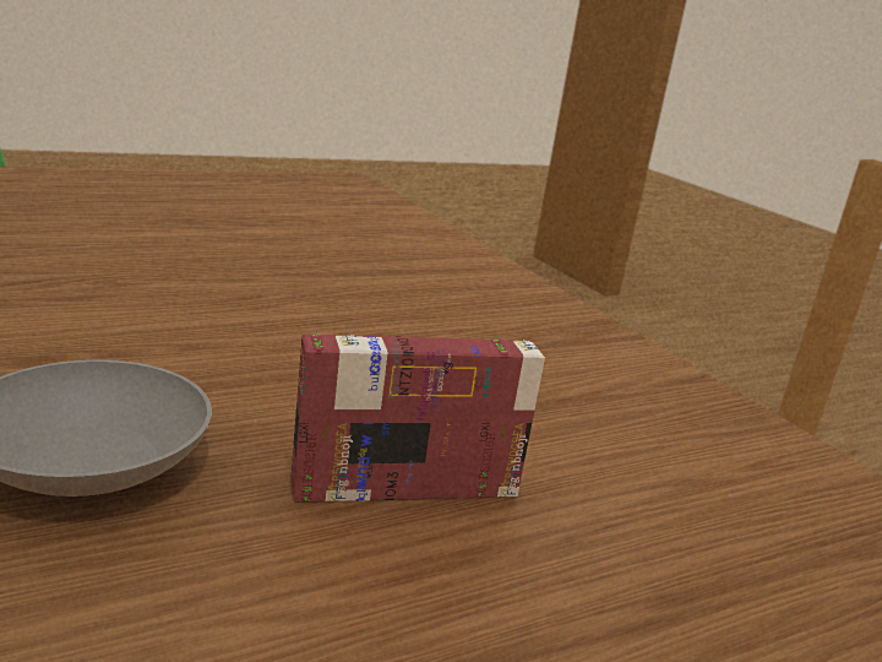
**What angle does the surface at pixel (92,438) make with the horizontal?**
approx. 0°

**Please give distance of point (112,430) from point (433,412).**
approx. 12.8 cm

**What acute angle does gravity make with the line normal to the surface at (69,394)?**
approx. 44°

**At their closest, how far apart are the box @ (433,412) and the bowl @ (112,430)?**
approx. 3.1 cm

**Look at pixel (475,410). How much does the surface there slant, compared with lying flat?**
approx. 90°

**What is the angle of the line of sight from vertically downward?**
approx. 68°

